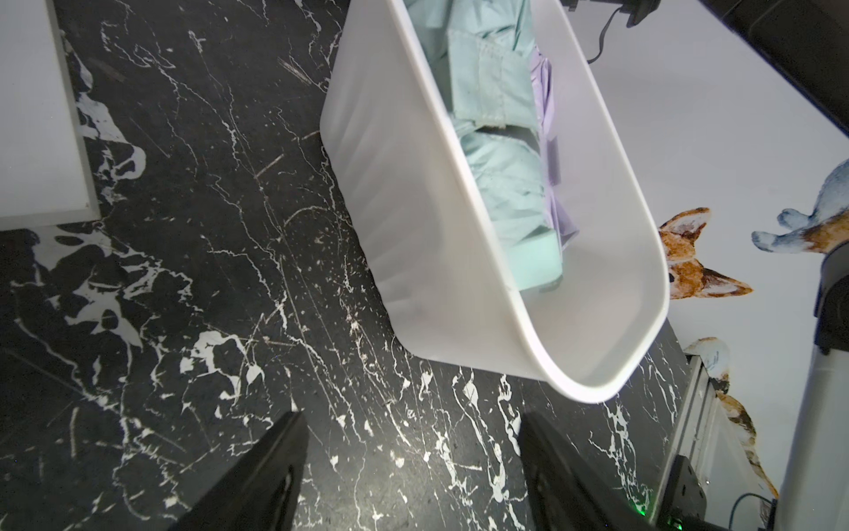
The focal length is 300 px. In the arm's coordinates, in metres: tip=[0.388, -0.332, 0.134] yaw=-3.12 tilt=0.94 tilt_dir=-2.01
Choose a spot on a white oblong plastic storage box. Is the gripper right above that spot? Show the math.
White oblong plastic storage box: at (576, 340)
Going straight down, the gripper lands at: (319, 398)
Error right in the picture ~ 0.125 m
Error up in the picture ~ 0.031 m
Picture right, in the arm's axes = (cos(yaw), sin(yaw)) = (cos(-3.12), sin(-3.12)) = (-1.000, -0.022)
Picture up, in the arm's axes = (-sin(yaw), cos(yaw)) = (0.022, -1.000)
Move = error right * picture right + error up * picture up = 0.125 * (-1.000, -0.022) + 0.031 * (0.022, -1.000) = (-0.124, -0.034) m
Goal = tip + move = (0.388, -0.332) + (-0.124, -0.034) = (0.264, -0.366) m
Distance to move = sqrt((-0.124)**2 + (-0.034)**2) = 0.129 m
Lined up (within 0.02 m)? 0.129 >= 0.02, so no
